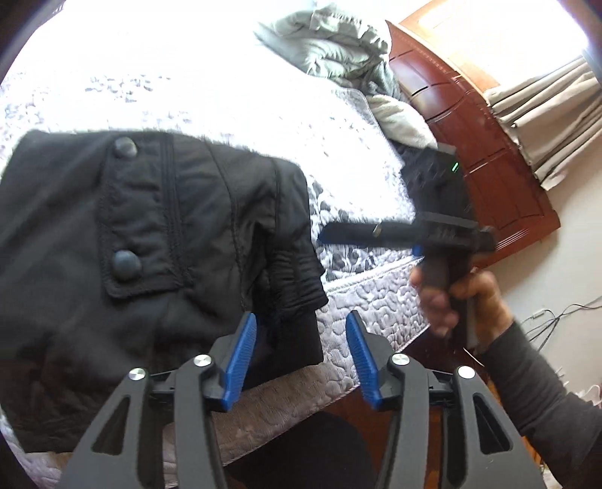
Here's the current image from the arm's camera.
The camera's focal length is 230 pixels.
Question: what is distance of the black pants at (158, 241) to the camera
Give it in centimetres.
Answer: 11.9 centimetres

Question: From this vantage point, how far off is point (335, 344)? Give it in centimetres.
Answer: 26.8 centimetres

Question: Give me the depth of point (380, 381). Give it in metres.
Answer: 0.065 metres

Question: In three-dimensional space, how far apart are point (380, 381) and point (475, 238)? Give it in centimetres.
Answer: 13.2 centimetres

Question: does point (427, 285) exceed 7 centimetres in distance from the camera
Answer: yes

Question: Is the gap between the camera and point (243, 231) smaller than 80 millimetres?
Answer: no

